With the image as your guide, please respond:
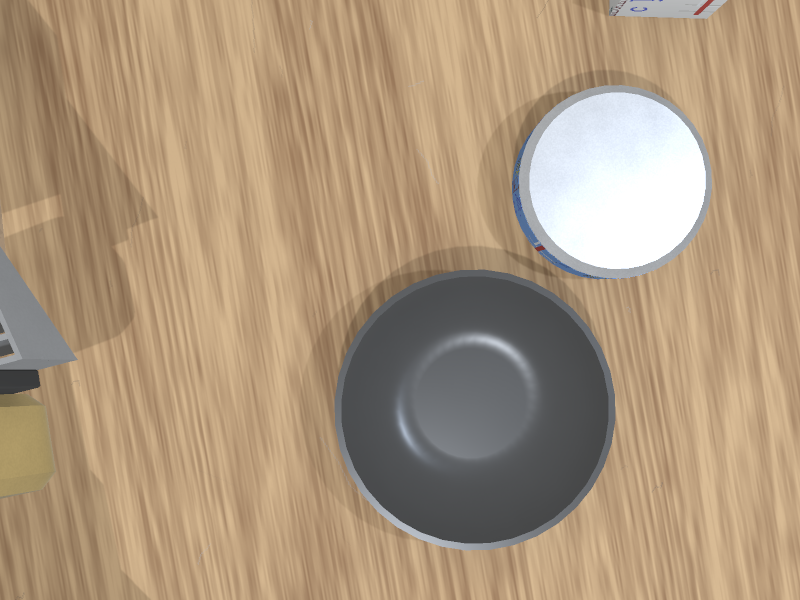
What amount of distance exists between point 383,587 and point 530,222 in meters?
0.185

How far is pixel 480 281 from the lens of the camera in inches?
17.07

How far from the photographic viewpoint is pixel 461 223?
1.508 feet

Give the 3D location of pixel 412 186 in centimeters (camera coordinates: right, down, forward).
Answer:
(0.6, -5.4, 45.9)

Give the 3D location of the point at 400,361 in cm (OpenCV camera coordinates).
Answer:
(0.0, 2.9, 45.3)

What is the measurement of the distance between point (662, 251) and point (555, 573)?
16.0 cm

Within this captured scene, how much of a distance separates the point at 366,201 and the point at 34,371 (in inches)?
7.44

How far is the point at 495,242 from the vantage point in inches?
18.10

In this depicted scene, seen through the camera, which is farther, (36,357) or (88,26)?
(88,26)

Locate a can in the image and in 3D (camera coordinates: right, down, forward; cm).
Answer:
(612, 183), at (9.3, -5.1, 42.4)

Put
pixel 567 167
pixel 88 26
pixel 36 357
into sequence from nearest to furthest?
pixel 36 357
pixel 567 167
pixel 88 26

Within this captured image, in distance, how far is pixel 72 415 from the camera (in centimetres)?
46.0

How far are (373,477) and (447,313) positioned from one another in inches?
3.22

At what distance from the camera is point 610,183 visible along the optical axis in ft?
1.393

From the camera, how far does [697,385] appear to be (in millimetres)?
460

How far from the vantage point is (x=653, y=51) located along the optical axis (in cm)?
45.9

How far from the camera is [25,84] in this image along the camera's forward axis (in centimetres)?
45.9

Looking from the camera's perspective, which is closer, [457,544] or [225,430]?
[457,544]
